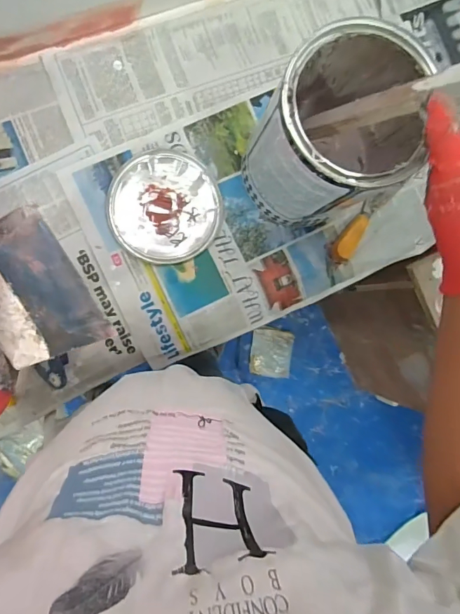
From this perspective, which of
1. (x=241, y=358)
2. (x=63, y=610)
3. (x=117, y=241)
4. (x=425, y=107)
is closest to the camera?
(x=63, y=610)

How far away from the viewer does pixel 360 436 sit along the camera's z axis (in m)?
1.557

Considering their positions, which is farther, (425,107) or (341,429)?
(341,429)

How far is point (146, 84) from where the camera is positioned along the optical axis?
1.844 feet

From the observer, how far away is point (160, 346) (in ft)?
1.880

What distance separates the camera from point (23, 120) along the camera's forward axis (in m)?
0.538

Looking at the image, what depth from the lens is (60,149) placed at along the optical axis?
54.6cm

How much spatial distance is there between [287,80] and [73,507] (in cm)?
39.8

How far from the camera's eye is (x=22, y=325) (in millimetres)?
402

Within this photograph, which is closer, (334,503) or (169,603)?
(169,603)

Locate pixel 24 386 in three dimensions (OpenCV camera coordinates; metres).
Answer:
(-0.269, 0.104, 0.532)

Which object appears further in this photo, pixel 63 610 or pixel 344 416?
pixel 344 416

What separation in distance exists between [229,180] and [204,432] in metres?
0.376

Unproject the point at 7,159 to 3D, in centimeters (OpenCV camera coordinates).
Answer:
(-29.8, -19.7, 53.4)

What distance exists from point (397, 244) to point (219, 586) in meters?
0.538

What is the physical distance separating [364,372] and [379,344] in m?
0.249

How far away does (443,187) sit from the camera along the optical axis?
350mm

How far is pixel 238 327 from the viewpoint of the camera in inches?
23.55

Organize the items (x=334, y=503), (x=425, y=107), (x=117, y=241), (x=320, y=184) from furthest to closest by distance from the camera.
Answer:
1. (x=117, y=241)
2. (x=320, y=184)
3. (x=334, y=503)
4. (x=425, y=107)

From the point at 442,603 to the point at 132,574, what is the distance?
172 millimetres

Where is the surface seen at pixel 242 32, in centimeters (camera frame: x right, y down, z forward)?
(1.7, -39.3, 58.8)

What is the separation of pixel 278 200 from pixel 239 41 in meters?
0.260

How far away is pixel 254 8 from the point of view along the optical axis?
1.938ft
